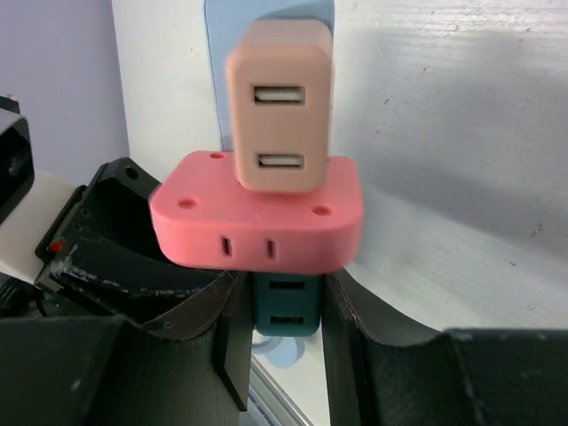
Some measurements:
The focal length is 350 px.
(1) If a robot cleared objects in order of distance from the camera, nearest first, would the teal plug be cleared before the tan USB charger?
Solution: No
(2) With scissors working down from the picture's top, which of the teal plug or the tan USB charger do they reach first?
Solution: The tan USB charger
